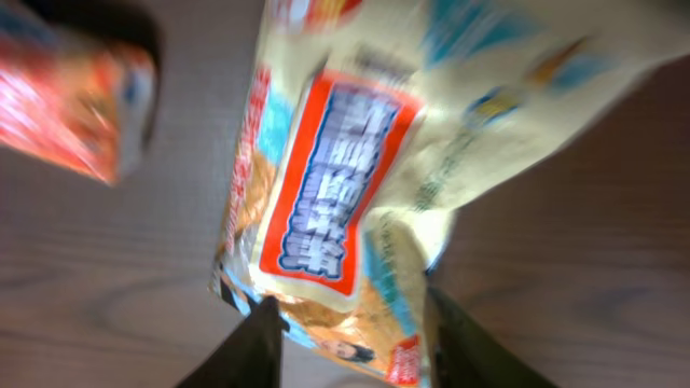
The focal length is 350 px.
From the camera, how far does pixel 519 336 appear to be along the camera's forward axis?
0.23 m

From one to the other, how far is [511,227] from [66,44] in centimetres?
21.6

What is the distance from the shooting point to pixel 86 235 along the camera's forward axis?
0.647ft

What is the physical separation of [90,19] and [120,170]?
6.2 centimetres

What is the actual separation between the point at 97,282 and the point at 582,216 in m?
0.29

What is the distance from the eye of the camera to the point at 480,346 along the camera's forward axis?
64 mm

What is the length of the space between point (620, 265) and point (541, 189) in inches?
3.12

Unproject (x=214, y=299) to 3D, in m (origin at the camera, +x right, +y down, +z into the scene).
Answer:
(-0.081, 0.068, 0.221)

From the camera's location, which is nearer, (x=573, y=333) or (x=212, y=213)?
(x=212, y=213)

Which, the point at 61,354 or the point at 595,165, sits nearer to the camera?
the point at 595,165

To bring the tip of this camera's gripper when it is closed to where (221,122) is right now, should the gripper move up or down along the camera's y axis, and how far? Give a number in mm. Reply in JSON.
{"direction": "up", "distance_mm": 68}

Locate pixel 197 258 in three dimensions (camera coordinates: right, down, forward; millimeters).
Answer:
(-84, 39, 204)

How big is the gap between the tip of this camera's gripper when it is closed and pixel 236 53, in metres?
0.12

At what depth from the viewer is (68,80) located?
0.12 meters

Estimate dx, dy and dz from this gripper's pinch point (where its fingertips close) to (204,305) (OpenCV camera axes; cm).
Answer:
(-8.8, 3.8, 12.9)

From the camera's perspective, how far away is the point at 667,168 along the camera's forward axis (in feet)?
0.56

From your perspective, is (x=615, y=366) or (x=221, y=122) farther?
(x=615, y=366)

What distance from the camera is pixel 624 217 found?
18.7 centimetres

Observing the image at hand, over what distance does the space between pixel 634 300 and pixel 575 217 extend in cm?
8.4

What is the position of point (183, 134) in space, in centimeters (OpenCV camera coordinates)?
(-7.5, -2.8, 16.6)

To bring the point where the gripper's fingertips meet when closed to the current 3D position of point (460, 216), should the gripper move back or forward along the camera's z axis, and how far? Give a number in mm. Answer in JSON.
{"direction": "forward", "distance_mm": 93}

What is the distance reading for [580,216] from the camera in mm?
187

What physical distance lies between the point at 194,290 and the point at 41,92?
0.453 feet

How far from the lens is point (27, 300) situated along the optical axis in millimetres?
224

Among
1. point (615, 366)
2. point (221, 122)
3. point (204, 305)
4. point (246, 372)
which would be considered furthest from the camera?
point (615, 366)

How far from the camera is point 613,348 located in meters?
0.24

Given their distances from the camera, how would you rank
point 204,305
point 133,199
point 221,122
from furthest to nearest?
point 204,305
point 133,199
point 221,122
